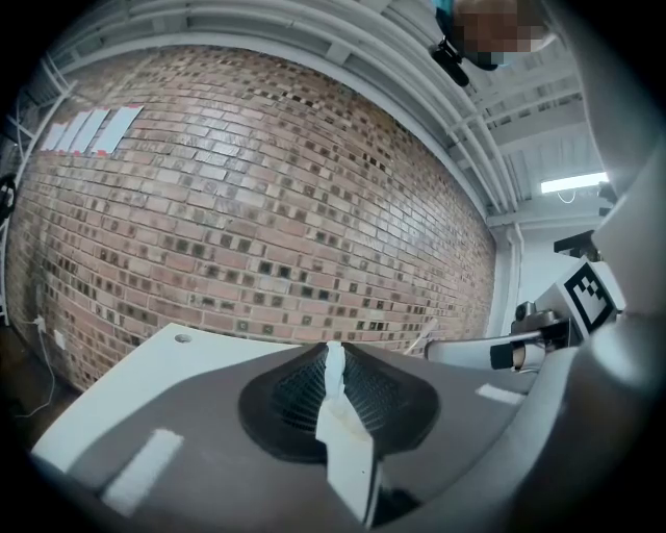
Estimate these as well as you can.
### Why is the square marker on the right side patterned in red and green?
The square marker is actually black and white, not red and green.

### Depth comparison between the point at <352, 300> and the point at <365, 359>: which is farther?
The point at <352, 300>.

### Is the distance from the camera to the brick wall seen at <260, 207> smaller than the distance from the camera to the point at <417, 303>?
Yes.

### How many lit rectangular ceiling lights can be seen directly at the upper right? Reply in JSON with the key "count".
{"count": 1}

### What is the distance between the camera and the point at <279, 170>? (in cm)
57.9 cm.

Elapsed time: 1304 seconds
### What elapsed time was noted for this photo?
1304 seconds

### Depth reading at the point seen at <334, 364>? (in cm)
10.3 cm.

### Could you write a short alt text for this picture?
A fisheye view from a gripper shows a tabletop in front of a brick wall, with white pipes and beams overhead.

